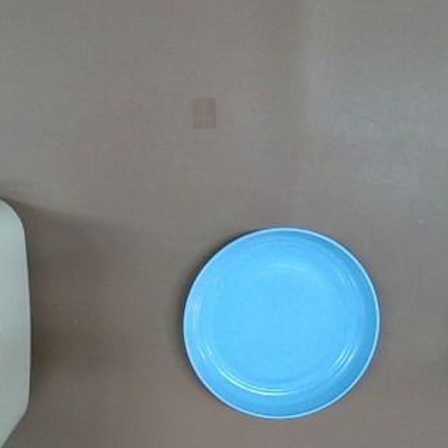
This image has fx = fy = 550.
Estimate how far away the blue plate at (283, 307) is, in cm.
55.9
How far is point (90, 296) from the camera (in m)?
0.574
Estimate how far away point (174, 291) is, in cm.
57.5
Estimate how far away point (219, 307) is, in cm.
56.9
